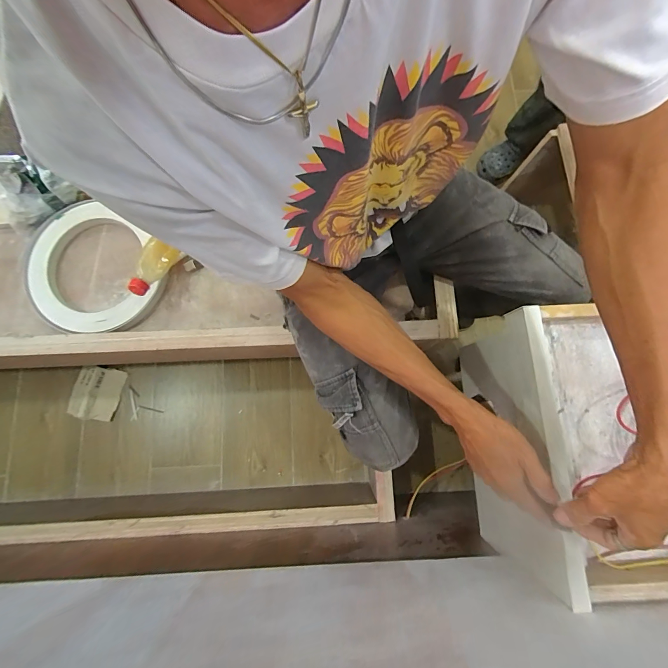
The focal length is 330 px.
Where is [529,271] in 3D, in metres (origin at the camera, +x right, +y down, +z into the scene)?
(0.312, -0.100, 0.527)

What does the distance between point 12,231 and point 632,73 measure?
1019 millimetres

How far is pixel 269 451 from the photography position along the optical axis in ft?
3.044

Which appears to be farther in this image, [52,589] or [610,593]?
[52,589]

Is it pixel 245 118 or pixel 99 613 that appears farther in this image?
pixel 99 613

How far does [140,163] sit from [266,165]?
3.01 inches

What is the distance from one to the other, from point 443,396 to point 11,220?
90.1 cm

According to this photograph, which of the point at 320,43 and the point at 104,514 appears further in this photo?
the point at 104,514

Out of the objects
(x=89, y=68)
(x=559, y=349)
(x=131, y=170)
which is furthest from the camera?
(x=559, y=349)

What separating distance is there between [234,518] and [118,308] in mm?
502

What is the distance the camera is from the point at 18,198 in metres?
0.673

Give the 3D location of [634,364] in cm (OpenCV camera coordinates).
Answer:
(26.9, 2.7, 29.6)

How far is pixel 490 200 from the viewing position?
0.519m

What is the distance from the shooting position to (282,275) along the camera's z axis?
329mm

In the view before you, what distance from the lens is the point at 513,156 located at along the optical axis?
1.037 meters

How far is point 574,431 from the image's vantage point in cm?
44.5

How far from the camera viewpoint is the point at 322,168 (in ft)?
0.831

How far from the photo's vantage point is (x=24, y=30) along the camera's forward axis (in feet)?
0.512

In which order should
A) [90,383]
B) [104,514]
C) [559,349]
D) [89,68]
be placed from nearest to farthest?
[89,68] → [559,349] → [104,514] → [90,383]

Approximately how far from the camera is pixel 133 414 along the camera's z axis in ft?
3.134

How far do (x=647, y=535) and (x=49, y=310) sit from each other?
94.6 centimetres

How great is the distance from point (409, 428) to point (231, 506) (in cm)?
50.9

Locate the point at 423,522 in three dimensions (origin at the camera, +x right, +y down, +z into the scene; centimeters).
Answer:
(20.3, 42.7, 74.9)
